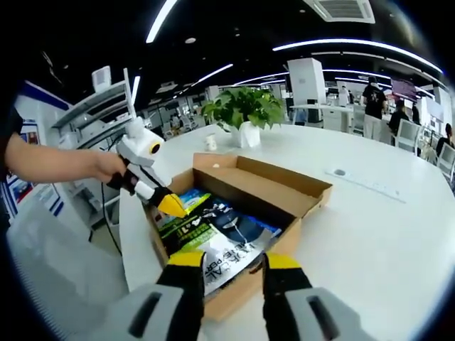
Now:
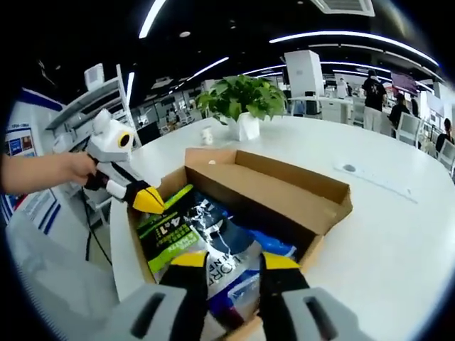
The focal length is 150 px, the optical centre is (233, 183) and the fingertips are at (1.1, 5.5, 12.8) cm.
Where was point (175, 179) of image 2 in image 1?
[184, 179]
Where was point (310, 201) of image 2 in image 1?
[299, 198]
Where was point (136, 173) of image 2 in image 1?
[159, 179]
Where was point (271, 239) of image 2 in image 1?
[264, 225]
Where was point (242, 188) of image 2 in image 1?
[242, 186]
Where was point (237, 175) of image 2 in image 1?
[240, 177]
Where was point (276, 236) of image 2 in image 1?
[267, 222]
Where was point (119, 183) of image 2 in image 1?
[148, 185]
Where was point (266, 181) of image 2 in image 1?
[264, 183]
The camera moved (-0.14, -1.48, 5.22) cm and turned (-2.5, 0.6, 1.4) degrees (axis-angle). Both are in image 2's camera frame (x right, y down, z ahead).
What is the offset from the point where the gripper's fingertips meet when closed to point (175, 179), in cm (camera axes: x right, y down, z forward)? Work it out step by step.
Same point in image 1: (184, 179)
Lens distortion: small
Without the rotation = (184, 179) rotated by (2.5, -0.6, -1.4) degrees = (182, 174)
Disparity in x = 182 − 175 = 7 px, too small to triangulate
Depth by eye ≈ 30.7 cm
Right of the camera ≈ -12.4 cm
Down from the camera ≈ -0.9 cm
From the fingertips = (right, down, depth) − fingertips = (-12.4, -0.9, 30.7) − (1.1, 5.5, 12.8) = (-13.5, -6.4, 17.9) cm
Is that point where the fingertips would close? no
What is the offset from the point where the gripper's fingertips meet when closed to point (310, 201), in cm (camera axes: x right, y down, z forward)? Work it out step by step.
Same point in image 1: (299, 198)
Lens distortion: too large to triangulate
Depth by eye ≈ 20.8 cm
Right of the camera ≈ 11.8 cm
Down from the camera ≈ 2.8 cm
From the fingertips = (right, down, depth) − fingertips = (11.8, 2.8, 20.8) − (1.1, 5.5, 12.8) = (10.7, -2.7, 8.0) cm
Is that point where the fingertips would close? no
